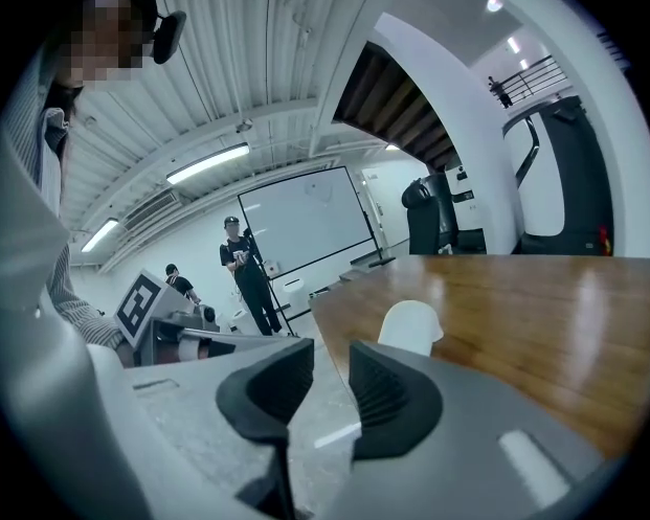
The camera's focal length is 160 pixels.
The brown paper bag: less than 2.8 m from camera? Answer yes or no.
not in the image
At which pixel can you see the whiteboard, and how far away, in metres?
<308, 231>, 1.6 m
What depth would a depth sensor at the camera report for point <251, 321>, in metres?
~2.4 m
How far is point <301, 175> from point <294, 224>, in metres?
~0.5 m
